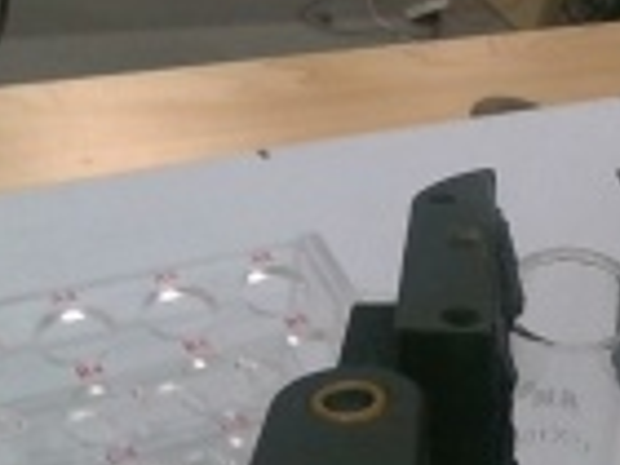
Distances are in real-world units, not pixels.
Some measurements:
point (x=440, y=272) → point (x=369, y=135) length = 0.34 m.
point (x=281, y=232)-to-point (x=418, y=33) depth gap = 1.60 m.
lens-to-point (x=440, y=272) distance = 0.09 m.
more remote of point (x=95, y=352) and point (x=369, y=135) = Point (x=369, y=135).
